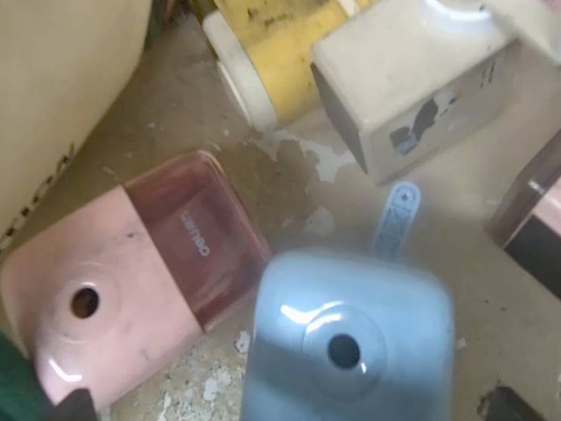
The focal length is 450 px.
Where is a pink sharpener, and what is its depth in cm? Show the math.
Position in the image: (131, 278)
Endpoints: (86, 204), (180, 354)
Size in the image = √((180 − 86)² + (354 − 204)²) = 177 px
Actual size ≈ 5.4 cm
Depth = focal length × actual size / size in the image = 450 × 5.4 / 177 = 13.7 cm
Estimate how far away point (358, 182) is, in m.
0.216
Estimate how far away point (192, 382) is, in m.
0.192
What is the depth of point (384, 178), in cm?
20.0
